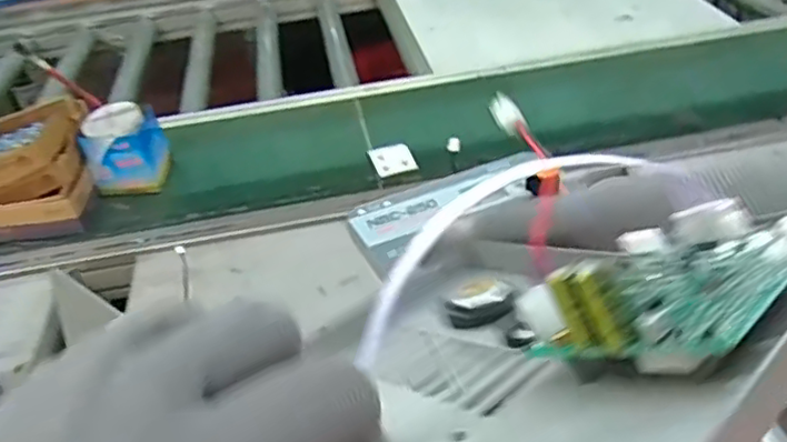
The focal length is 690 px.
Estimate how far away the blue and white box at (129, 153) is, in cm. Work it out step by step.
Edges: (125, 100), (125, 194)
True span ≈ 14.3 cm
Span in pixels = 194 - 100 = 94 px
Depth = focal length · true span / span in pixels = 690 · 14.3 / 94 = 105.0 cm
